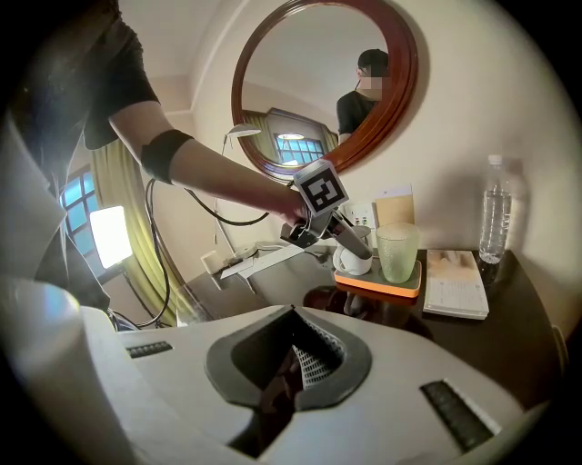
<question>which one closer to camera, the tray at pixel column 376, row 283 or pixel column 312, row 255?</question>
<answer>tray at pixel column 376, row 283</answer>
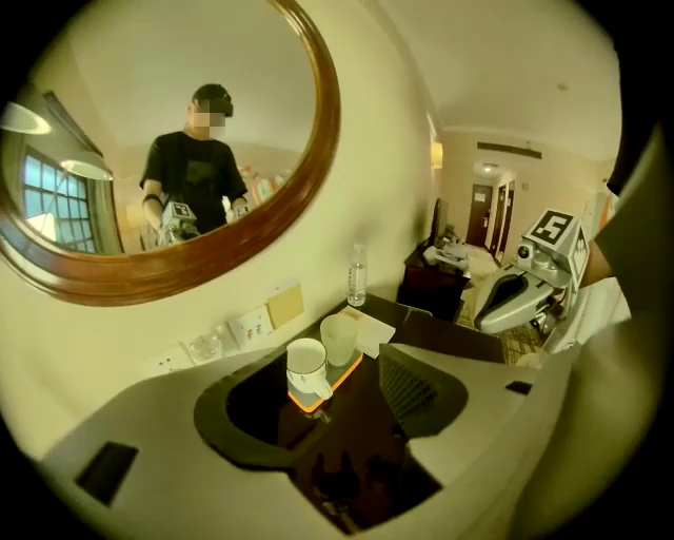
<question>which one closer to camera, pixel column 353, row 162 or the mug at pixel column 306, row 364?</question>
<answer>mug at pixel column 306, row 364</answer>
